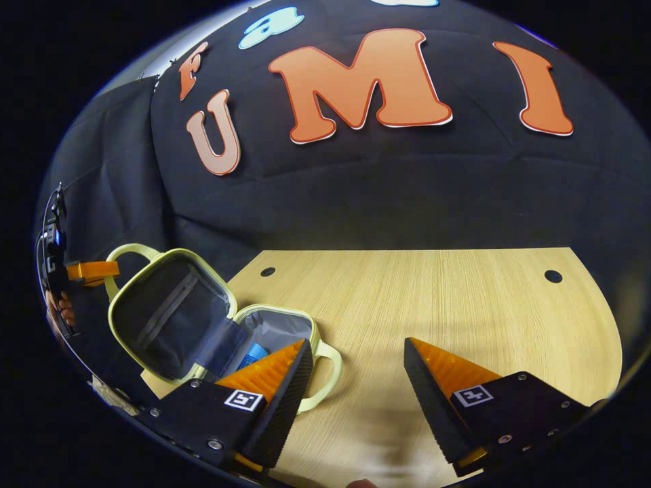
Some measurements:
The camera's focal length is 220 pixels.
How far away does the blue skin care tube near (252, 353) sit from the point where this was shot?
The camera is separated from the blue skin care tube near (252, 353) by 35.9 cm.
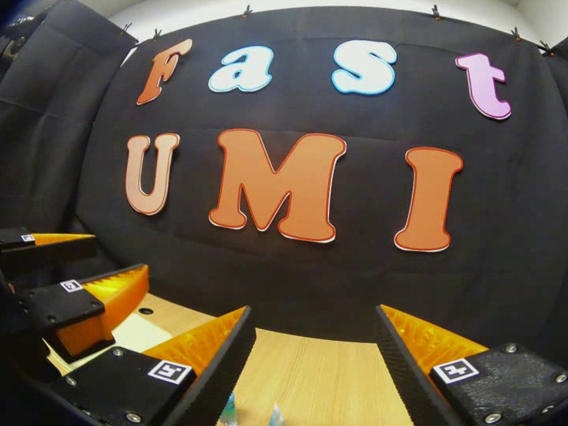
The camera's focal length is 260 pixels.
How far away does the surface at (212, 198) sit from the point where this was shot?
The camera is separated from the surface at (212, 198) by 69.2 cm.
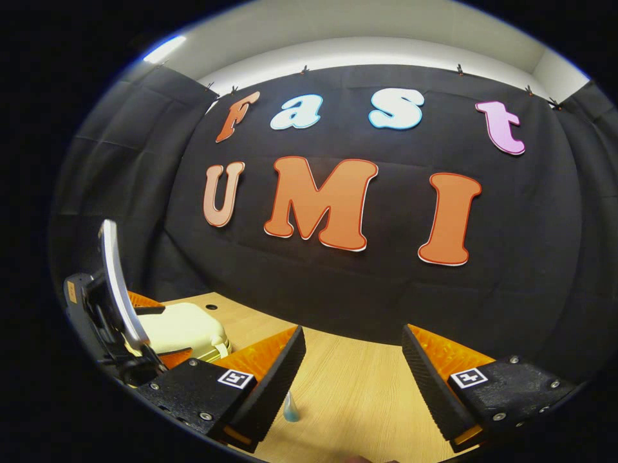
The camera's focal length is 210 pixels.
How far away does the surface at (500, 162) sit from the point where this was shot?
The camera is separated from the surface at (500, 162) by 37.6 cm.
